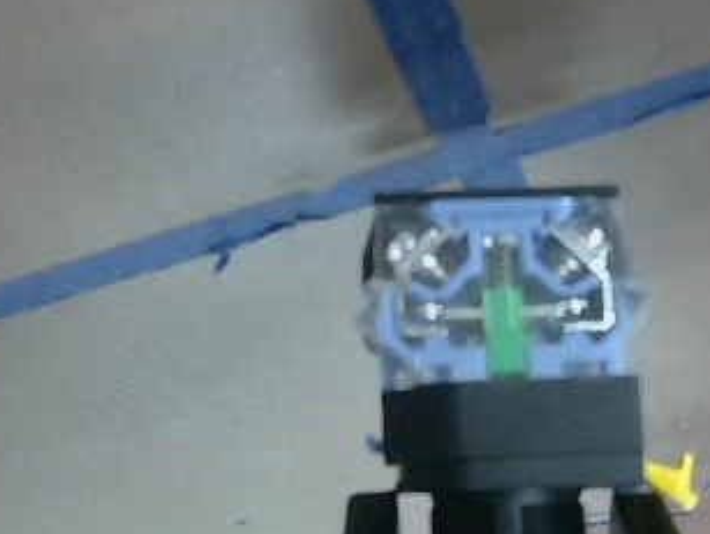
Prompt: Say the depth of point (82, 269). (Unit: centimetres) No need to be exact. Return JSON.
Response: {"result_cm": 18}

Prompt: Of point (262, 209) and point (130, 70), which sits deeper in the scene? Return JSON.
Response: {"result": "point (262, 209)"}

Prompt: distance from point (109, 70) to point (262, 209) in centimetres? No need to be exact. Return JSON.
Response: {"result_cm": 4}

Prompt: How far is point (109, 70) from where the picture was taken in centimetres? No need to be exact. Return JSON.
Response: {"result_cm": 14}

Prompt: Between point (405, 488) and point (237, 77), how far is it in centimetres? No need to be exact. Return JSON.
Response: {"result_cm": 6}

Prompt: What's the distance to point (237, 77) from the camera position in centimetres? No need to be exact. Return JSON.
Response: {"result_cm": 15}

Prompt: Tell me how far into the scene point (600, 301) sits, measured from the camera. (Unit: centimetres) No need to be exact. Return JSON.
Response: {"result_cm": 15}

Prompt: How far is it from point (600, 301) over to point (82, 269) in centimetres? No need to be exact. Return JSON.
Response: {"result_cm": 9}

